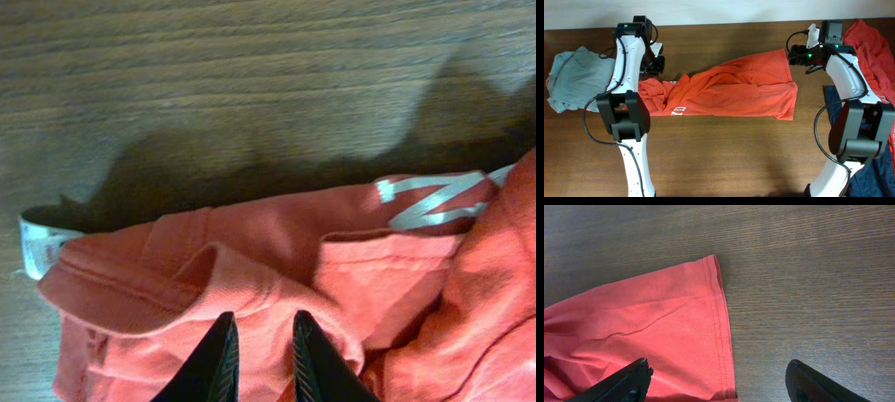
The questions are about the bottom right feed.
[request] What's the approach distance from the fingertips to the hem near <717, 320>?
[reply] 10.5 cm.
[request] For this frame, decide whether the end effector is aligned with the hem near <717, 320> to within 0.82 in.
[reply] No.
